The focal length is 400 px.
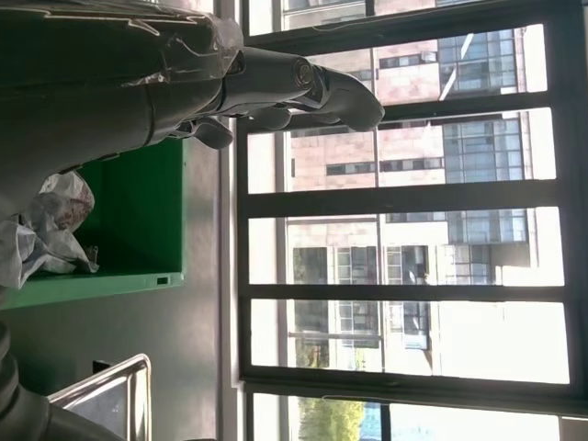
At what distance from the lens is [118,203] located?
463 mm

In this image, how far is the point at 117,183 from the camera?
18.39 inches

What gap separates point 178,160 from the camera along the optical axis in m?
0.461

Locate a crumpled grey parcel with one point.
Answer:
[54, 234]

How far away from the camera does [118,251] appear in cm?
45.5

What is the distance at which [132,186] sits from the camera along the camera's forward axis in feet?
1.521
